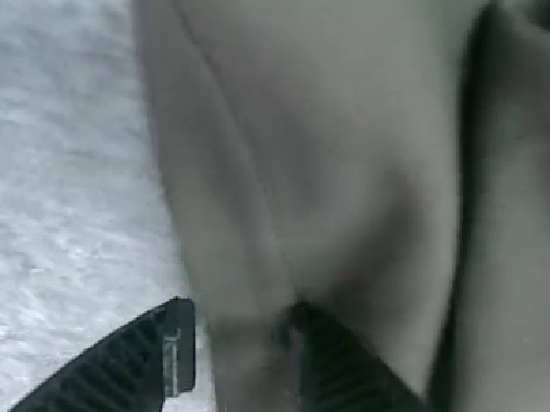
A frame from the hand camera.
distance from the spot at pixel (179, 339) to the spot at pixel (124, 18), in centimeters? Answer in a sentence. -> The distance separating the spot at pixel (179, 339) and the spot at pixel (124, 18) is roughly 6.0 cm.
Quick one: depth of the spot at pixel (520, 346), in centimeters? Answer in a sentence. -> The distance between the lens and the spot at pixel (520, 346) is 10.1 cm.
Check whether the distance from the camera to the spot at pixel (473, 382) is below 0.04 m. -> no
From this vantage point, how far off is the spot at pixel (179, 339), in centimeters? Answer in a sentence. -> The depth of the spot at pixel (179, 339) is 11.7 cm.
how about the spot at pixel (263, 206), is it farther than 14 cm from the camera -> no
